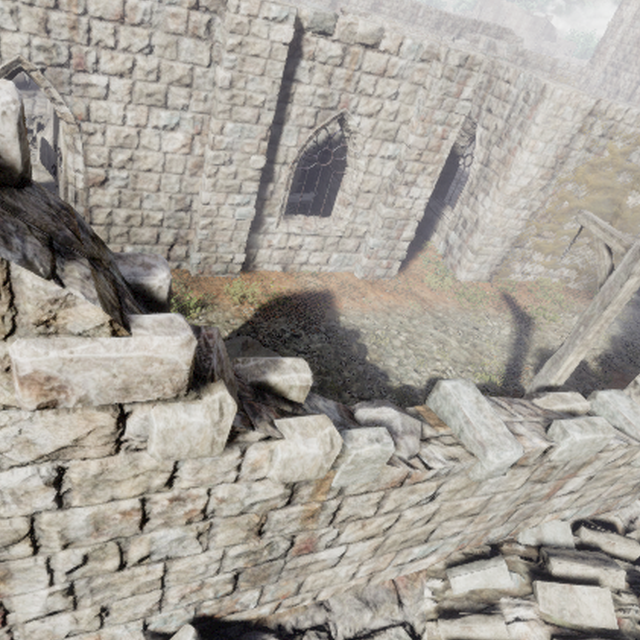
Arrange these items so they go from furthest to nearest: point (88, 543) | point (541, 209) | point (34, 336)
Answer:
point (541, 209) → point (88, 543) → point (34, 336)

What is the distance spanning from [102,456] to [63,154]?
9.82m

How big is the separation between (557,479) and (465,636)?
1.75 meters

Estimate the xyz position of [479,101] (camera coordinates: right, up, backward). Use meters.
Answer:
(5.19, 7.22, -16.11)

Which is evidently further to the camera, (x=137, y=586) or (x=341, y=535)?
(x=341, y=535)

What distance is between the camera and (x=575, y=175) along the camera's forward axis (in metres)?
15.0

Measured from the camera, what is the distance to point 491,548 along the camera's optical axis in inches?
227

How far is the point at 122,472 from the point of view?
8.51 feet

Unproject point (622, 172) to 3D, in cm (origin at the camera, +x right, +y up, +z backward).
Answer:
(921, 455, -1540)

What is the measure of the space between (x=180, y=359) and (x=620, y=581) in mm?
5554

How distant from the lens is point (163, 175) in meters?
10.8

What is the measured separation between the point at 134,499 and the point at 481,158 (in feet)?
52.0

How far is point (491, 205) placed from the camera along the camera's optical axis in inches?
588

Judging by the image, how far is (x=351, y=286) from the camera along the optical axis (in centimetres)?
1415

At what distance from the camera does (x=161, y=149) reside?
10.4 meters

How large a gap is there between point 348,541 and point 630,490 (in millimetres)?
4007

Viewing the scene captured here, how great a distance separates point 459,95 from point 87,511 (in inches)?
480

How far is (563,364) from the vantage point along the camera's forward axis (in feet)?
26.8

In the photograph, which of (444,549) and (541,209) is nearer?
(444,549)

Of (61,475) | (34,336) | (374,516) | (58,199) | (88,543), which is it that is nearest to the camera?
(34,336)

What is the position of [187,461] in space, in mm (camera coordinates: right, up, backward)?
(-762, -801, -2755)

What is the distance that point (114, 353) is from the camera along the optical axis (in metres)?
2.00
